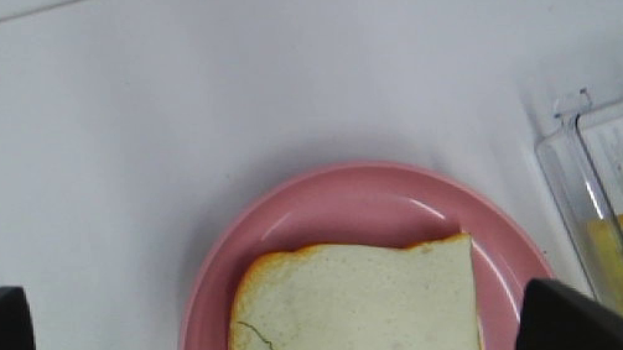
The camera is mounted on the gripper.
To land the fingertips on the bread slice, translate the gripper 1.6 inches to the right, 4.7 inches down and 6.1 inches forward.
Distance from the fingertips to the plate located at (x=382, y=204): 9.0 inches.
